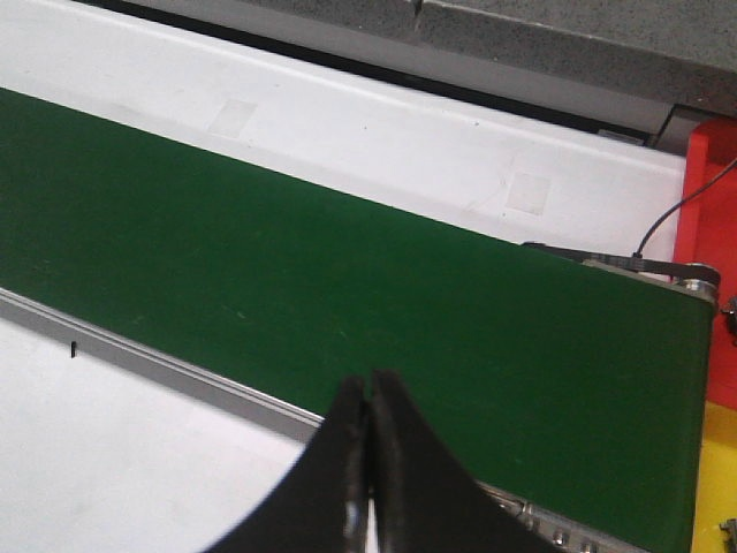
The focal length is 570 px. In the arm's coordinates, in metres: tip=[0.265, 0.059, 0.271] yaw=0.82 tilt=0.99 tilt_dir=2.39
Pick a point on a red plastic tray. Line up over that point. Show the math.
Red plastic tray: pixel (707, 224)
Going straight down, the gripper lands: below the picture
Gap right in the picture ≈ 0.261 m
Gap up in the picture ≈ 0.245 m
Picture right, in the arm's axes = (cos(yaw), sin(yaw)) = (cos(0.82), sin(0.82)) = (0.682, 0.731)
Picture up, in the arm's axes = (-sin(yaw), cos(yaw)) = (-0.731, 0.682)
Move = gap right × picture right + gap up × picture up = 0.261 × (0.682, 0.731) + 0.245 × (-0.731, 0.682) = (-0.001, 0.358) m
New position = tip + move = (0.265, 0.059) + (-0.001, 0.358) = (0.264, 0.417) m
Length of the move = √((-0.001)² + 0.358²) = 0.358 m
Already lined up (within 0.02 m)? 0.358 ≥ 0.02, so no
